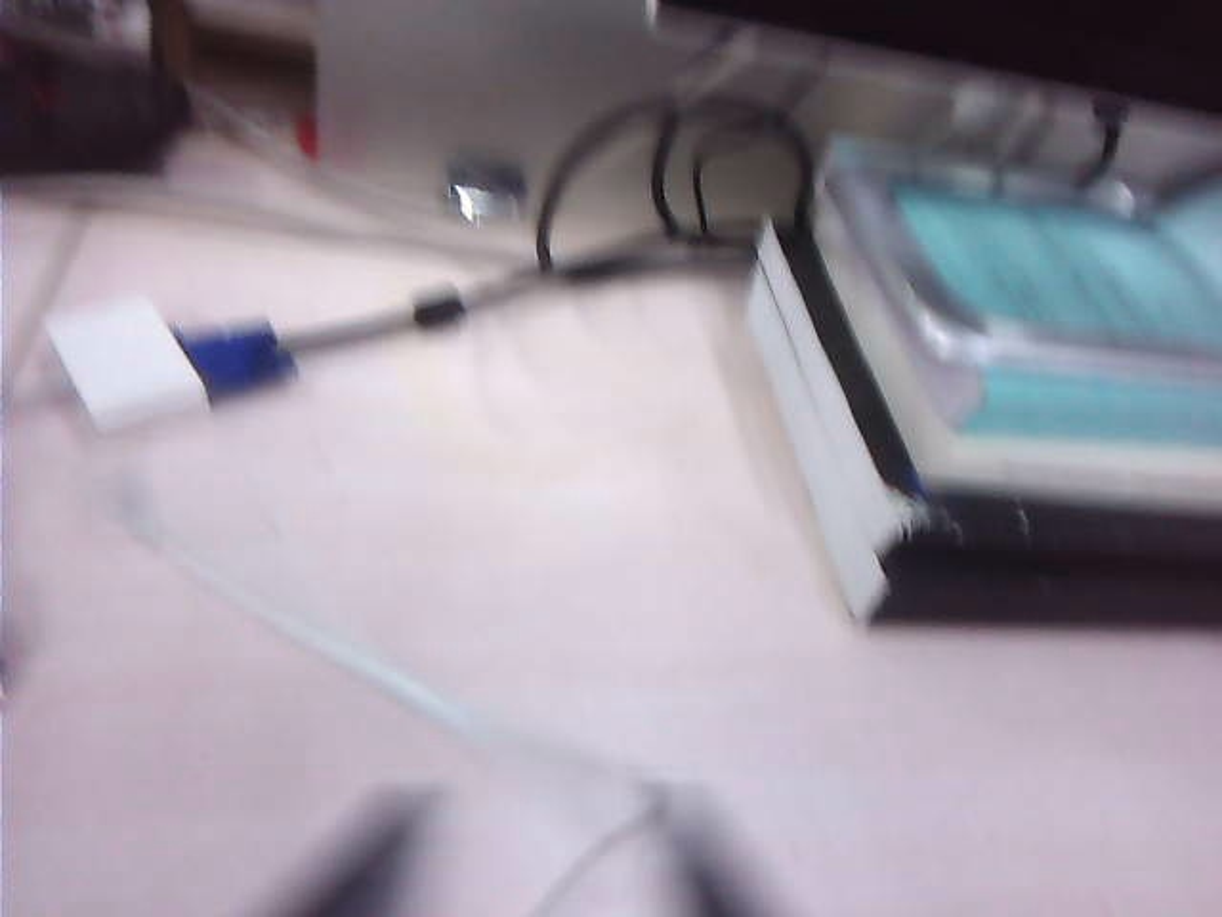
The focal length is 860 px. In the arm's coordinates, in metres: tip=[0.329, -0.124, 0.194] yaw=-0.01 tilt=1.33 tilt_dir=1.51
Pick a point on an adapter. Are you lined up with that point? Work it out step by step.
Adapter: at (134, 360)
Spot straight below the gripper: below the image
Error right in the image ≈ -0.154 m
Error up in the image ≈ 0.225 m
Image right, in the arm's axes = (cos(yaw), sin(yaw)) = (cos(-0.01), sin(-0.01)) = (1.000, -0.010)
Image up, in the arm's axes = (-sin(yaw), cos(yaw)) = (0.010, 1.000)
Move = error right × image right + error up × image up = -0.154 × (1.000, -0.010) + 0.225 × (0.010, 1.000) = (-0.152, 0.227) m
New position = tip + move = (0.329, -0.124) + (-0.152, 0.227) = (0.177, 0.103) m
Distance to move = √((-0.152)² + 0.227²) = 0.273 m
Lined up (within 0.02 m)? 0.273 ≥ 0.02, so no
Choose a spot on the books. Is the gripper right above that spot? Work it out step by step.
Books: at (1070, 574)
Spot straight below the gripper: below the image
Error right in the image ≈ 0.221 m
Error up in the image ≈ 0.185 m
Image right, in the arm's axes = (cos(yaw), sin(yaw)) = (cos(-0.01), sin(-0.01)) = (1.000, -0.010)
Image up, in the arm's axes = (-sin(yaw), cos(yaw)) = (0.010, 1.000)
Move = error right × image right + error up × image up = 0.221 × (1.000, -0.010) + 0.185 × (0.010, 1.000) = (0.223, 0.183) m
New position = tip + move = (0.329, -0.124) + (0.223, 0.183) = (0.552, 0.059) m
Distance to move = √(0.223² + 0.183²) = 0.288 m
Lined up (within 0.02 m)? 0.288 ≥ 0.02, so no
